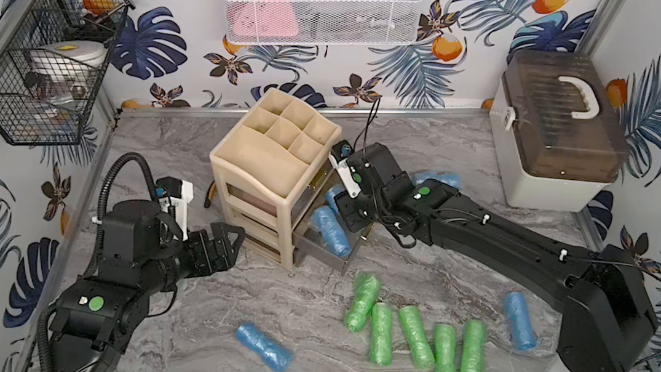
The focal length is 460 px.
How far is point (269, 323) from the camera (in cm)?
88.5
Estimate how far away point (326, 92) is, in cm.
125.6
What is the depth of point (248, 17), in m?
0.900
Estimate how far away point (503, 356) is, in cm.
85.0
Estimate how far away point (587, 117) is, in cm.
95.1
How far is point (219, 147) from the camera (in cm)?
79.0
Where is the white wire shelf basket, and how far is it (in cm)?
(334, 5), 105.2 cm
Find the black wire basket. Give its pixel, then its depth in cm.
(37, 80), 95.8 cm
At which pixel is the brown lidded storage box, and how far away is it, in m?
(558, 122), 1.006 m
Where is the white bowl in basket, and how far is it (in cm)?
(71, 61), 80.9 cm
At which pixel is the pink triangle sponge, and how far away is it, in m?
(267, 15), 0.900 m
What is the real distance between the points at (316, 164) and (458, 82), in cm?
59.2
